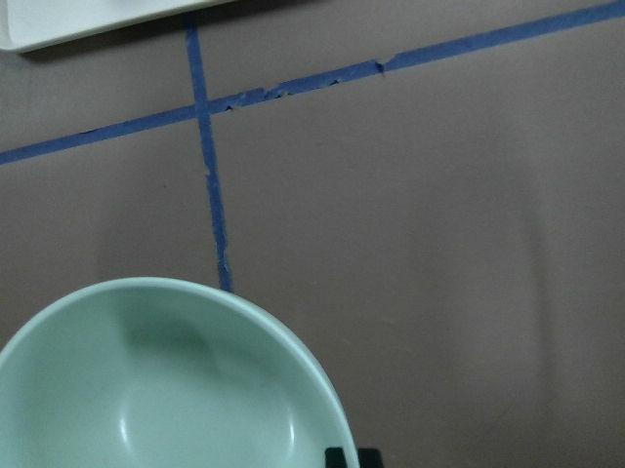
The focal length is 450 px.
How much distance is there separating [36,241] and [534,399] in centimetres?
37.0

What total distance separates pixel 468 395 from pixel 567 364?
60 millimetres

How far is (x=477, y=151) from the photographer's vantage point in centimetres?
27.9

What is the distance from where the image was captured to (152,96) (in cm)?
33.3

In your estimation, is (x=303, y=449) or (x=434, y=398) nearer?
(x=303, y=449)

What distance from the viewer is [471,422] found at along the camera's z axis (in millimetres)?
275

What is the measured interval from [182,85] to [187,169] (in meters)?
0.062

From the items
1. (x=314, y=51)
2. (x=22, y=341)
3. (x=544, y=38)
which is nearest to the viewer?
(x=22, y=341)

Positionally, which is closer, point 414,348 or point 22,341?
point 22,341

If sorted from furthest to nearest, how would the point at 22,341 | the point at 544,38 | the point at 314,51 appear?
the point at 314,51 > the point at 544,38 > the point at 22,341

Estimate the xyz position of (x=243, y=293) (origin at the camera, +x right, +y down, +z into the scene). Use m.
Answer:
(-0.048, 0.043, 0.312)

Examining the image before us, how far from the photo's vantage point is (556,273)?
26.7cm

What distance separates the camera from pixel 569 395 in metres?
0.263

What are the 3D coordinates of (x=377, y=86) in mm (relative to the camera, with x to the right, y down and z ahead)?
(42, -96, 295)

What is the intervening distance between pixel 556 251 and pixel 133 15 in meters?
0.332

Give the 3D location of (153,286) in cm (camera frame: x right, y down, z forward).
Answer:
(-6.4, 2.1, 18.0)

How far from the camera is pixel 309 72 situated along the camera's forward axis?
0.306 meters

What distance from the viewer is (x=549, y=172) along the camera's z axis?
0.884ft

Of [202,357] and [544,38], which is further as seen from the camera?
[544,38]

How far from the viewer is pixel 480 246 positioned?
0.909ft

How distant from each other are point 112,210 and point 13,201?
0.303ft

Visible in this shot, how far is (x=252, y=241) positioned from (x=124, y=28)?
0.191m

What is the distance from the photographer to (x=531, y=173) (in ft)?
0.891
